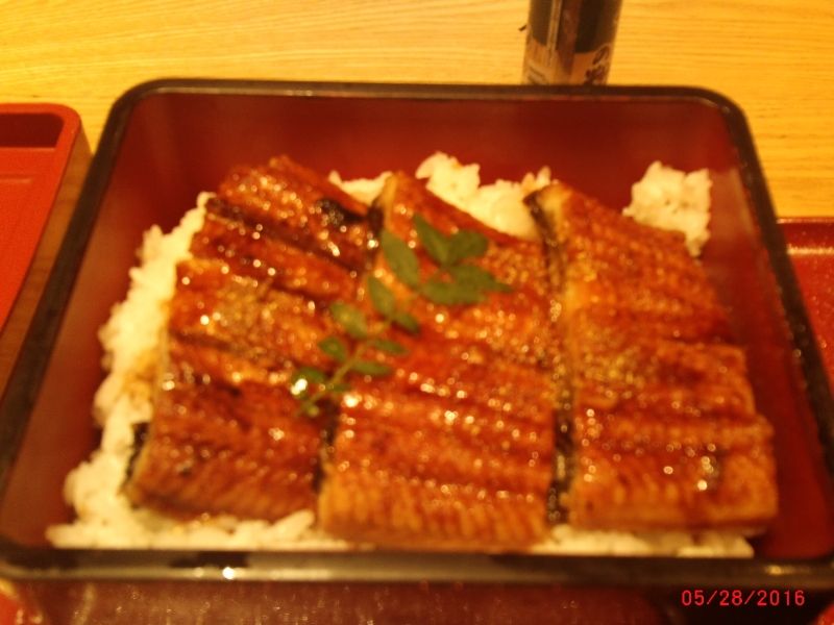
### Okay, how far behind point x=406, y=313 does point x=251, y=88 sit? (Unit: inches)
2.0 in

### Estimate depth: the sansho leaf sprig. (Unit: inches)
13.1 in

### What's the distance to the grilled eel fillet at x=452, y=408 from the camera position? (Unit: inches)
12.7 in

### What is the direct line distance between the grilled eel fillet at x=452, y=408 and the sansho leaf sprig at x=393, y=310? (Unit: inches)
1.2 in

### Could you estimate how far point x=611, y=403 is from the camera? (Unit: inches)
12.8 in

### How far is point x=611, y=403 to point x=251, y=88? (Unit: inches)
5.9 in

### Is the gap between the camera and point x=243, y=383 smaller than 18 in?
yes

